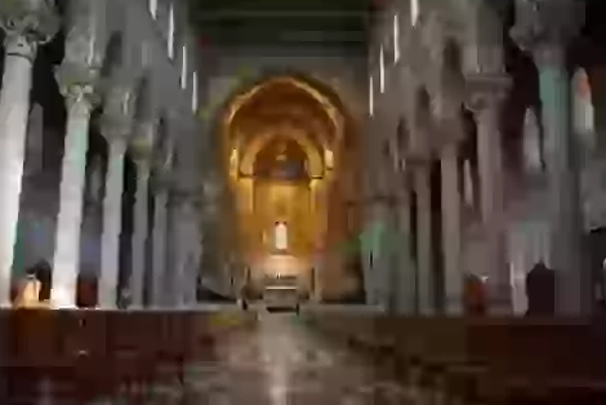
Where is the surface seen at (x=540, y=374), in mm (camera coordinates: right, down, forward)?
(1720, 1245, 5934)

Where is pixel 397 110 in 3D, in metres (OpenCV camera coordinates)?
(2.85, -2.77, 24.51)

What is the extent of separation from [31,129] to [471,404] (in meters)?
17.6

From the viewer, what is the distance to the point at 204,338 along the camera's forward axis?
991 centimetres

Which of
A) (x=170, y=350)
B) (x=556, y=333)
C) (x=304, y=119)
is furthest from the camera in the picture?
(x=304, y=119)

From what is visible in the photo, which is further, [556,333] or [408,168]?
[408,168]

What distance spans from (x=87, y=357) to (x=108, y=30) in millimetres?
10593

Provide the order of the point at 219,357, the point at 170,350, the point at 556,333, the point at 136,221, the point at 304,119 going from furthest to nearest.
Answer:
the point at 304,119 → the point at 136,221 → the point at 219,357 → the point at 170,350 → the point at 556,333

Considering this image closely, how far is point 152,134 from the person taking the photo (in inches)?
824

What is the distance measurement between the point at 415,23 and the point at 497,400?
55.4ft

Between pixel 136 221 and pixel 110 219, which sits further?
pixel 136 221

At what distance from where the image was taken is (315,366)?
9.61 meters

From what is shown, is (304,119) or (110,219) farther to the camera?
(304,119)

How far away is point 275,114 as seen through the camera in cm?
3744

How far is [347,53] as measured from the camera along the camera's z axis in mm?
31597

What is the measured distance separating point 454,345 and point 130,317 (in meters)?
3.21

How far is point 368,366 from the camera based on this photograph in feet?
30.7

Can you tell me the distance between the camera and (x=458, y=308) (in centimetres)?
1764

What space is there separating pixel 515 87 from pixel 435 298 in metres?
5.88

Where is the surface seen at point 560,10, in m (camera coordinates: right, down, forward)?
(3.91, -2.91, 12.47)

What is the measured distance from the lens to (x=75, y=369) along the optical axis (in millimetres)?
6449

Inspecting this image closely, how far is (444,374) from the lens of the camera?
7016 mm

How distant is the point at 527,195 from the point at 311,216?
17.9 m
